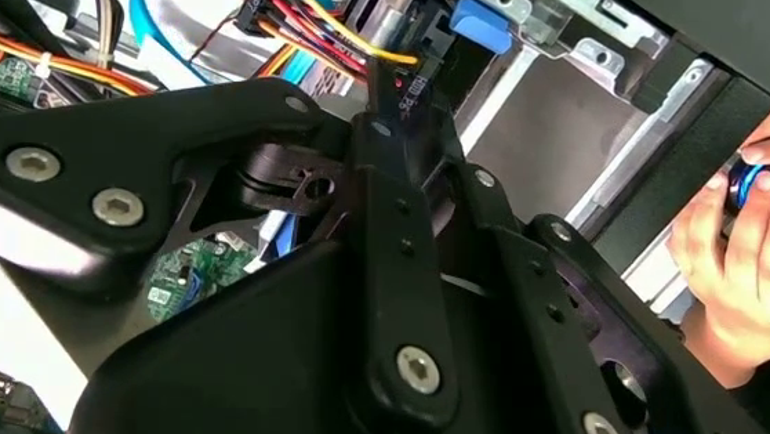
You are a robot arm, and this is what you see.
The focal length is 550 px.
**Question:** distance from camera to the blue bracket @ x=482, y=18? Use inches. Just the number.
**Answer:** 5.6

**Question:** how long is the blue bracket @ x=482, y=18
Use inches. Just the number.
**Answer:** 0.7

